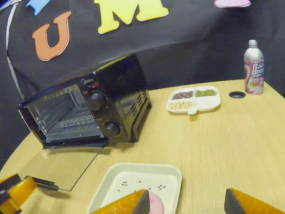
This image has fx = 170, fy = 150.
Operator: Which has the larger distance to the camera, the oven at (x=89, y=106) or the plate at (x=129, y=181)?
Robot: the oven
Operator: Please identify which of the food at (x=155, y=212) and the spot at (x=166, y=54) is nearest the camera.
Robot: the food at (x=155, y=212)
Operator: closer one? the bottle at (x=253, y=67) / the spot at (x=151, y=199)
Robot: the spot at (x=151, y=199)
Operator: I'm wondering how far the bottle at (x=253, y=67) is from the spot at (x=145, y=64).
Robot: 49.2 cm
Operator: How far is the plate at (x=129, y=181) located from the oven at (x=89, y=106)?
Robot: 18.2 cm
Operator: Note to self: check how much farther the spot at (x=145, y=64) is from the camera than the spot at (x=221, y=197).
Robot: 57.8 cm
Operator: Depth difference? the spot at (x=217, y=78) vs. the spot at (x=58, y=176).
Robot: 35.0 cm
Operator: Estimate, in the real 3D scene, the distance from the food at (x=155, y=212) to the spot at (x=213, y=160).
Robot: 14.5 cm
